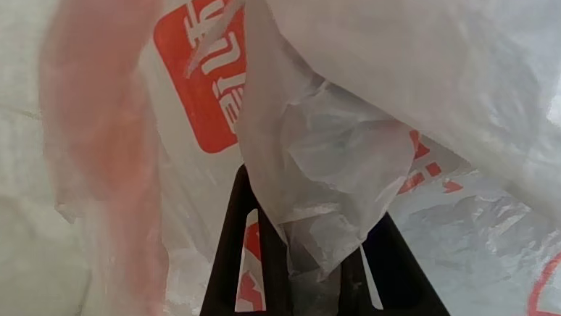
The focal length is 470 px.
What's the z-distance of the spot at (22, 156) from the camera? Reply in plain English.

About 36.6cm.

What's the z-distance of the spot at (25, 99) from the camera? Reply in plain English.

About 35.2cm.

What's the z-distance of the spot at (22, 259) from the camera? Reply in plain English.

About 39.5cm.

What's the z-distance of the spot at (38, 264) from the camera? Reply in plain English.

About 39.9cm.

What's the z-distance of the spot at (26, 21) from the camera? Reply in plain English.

About 33.3cm.

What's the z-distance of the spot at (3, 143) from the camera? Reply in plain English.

About 36.0cm.

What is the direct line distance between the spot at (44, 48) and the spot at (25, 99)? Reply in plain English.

Estimated: 4.3cm.

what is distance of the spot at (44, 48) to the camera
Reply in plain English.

Its depth is about 34.1cm.

